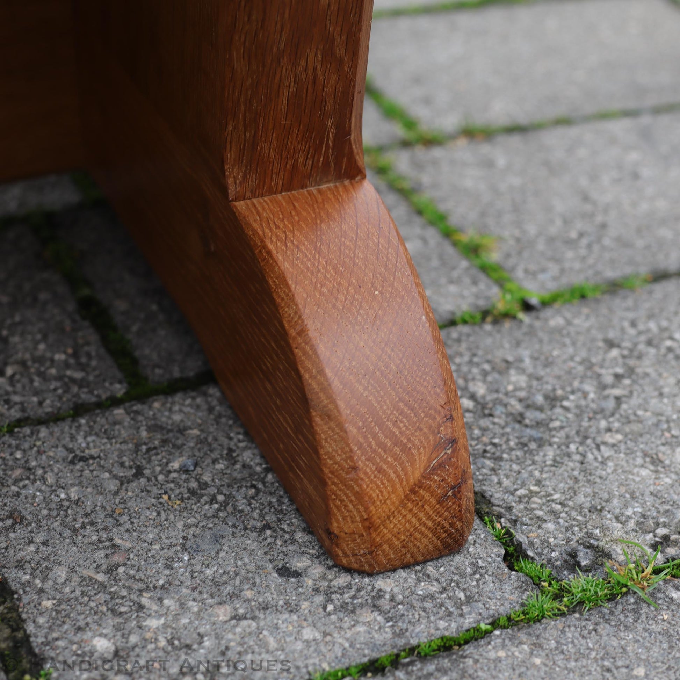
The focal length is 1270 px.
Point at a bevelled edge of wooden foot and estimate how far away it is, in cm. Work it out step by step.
Pixel: (365, 378)
Endpoints: (313, 190), (417, 560)
Size in pixels = sqrt((417 - 313)^2 + (560 - 190)^2) = 384 px
Physical size ≈ 14.0 cm
Depth = focal length * physical size / size in pixels = 1270 * 14.0 / 384 = 46.3 cm
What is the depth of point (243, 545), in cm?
47.2
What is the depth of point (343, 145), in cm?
47.7
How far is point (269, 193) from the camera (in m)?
0.475
